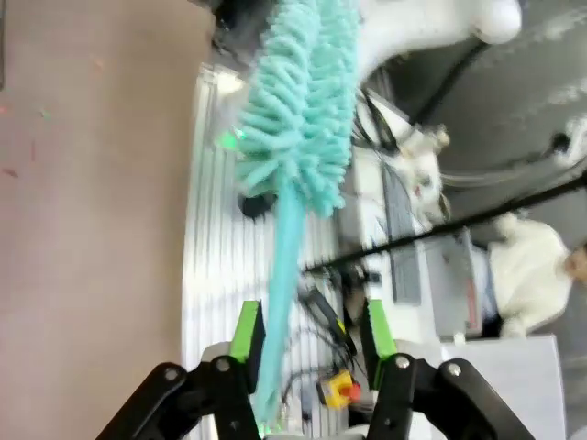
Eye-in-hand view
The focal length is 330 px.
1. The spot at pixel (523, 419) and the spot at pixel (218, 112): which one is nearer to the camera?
The spot at pixel (523, 419)
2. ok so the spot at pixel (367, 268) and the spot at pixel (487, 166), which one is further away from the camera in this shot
The spot at pixel (487, 166)
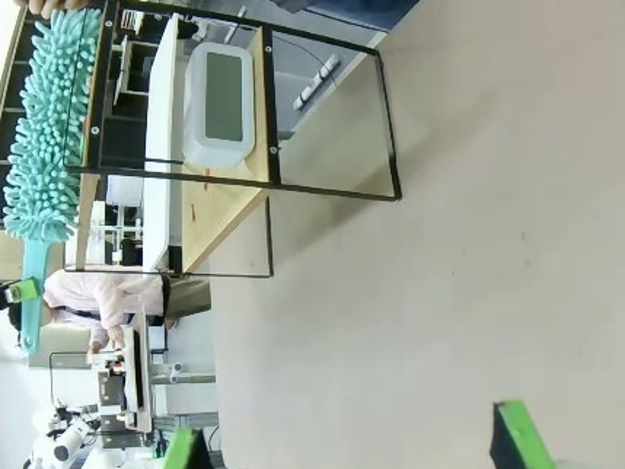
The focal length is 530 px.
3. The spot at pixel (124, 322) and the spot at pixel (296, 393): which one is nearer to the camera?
The spot at pixel (296, 393)
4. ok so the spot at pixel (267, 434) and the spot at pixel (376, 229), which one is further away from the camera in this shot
The spot at pixel (267, 434)
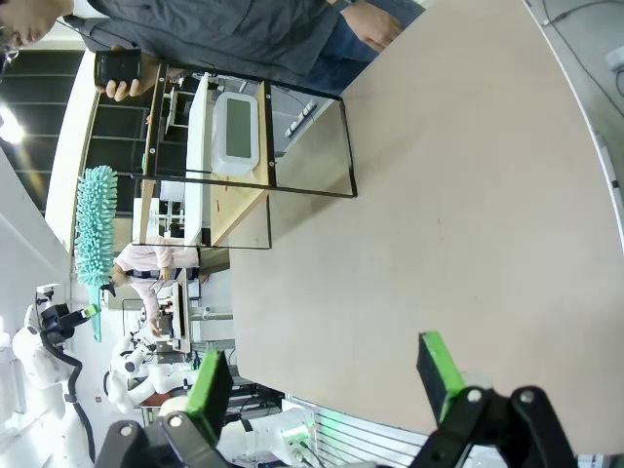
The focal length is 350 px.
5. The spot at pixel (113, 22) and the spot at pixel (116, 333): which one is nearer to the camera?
The spot at pixel (113, 22)
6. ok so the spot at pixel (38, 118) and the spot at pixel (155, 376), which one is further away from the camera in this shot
The spot at pixel (38, 118)
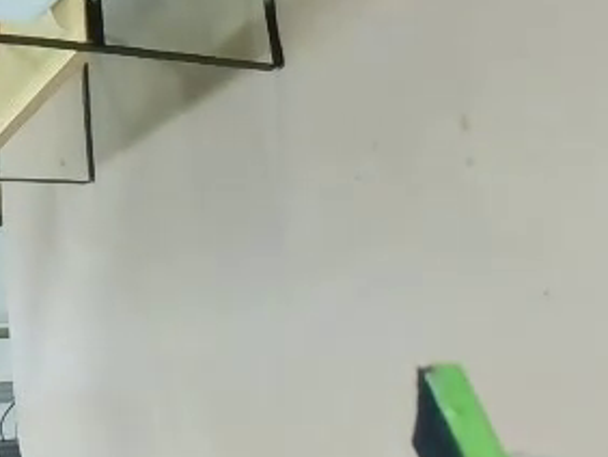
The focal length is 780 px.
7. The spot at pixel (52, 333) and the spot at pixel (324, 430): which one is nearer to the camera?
The spot at pixel (324, 430)
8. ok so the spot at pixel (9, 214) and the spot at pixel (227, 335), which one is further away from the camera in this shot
The spot at pixel (9, 214)
